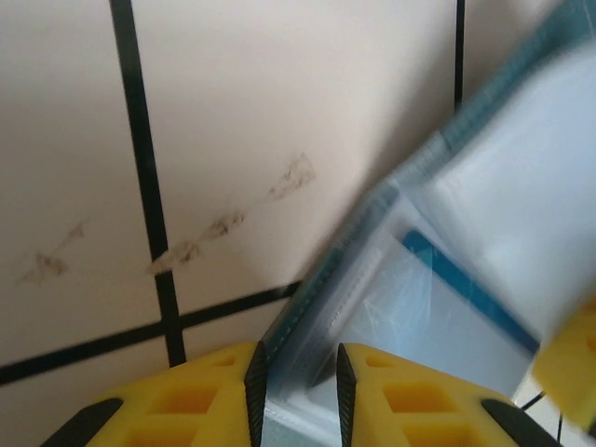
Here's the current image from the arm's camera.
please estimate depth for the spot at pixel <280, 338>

Around 9.6 cm.

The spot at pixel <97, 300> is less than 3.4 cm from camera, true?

No.

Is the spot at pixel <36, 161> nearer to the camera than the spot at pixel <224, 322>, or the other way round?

The spot at pixel <36, 161>.

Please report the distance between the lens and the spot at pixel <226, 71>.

Around 8.1 cm.

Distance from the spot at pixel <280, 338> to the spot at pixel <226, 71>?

Around 6.6 cm.

